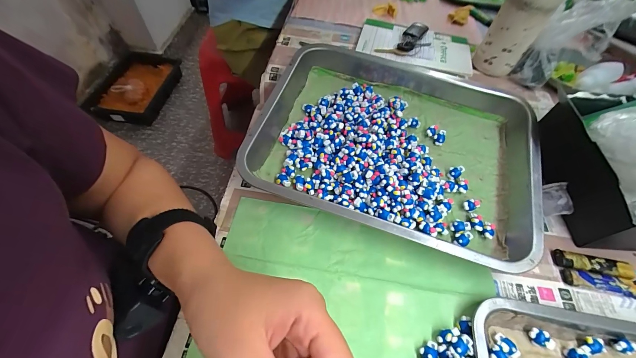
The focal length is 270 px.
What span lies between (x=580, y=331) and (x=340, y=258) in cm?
25.1

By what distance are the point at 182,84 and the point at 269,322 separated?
6.434ft

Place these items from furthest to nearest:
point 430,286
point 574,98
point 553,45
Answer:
point 553,45
point 574,98
point 430,286

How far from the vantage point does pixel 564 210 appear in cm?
33.3

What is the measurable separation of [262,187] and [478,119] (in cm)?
34.1

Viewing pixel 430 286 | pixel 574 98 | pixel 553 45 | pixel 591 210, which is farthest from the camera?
pixel 553 45

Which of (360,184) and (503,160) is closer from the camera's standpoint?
(360,184)

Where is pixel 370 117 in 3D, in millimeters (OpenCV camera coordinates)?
(73, -85, 376)

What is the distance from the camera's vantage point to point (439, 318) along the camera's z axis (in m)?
0.276

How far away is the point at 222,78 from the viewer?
3.836ft

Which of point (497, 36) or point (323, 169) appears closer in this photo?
point (323, 169)

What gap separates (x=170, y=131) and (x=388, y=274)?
5.036ft

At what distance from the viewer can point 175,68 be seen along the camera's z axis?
1.733 m

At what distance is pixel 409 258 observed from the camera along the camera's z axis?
0.309 meters

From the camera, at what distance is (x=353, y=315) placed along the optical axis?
27.2cm

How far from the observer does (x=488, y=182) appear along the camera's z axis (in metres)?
0.364

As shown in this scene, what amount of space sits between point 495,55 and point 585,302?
367mm

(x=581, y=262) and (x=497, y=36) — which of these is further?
(x=497, y=36)

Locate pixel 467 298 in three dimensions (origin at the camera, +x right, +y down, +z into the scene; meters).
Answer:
(0.159, 0.127, 0.289)

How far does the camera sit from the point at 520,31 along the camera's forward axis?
40.0 centimetres

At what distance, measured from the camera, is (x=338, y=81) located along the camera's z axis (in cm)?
44.5

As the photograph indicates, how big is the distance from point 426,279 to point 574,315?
0.141 metres

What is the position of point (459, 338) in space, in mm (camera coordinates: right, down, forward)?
(133, 149, 254)
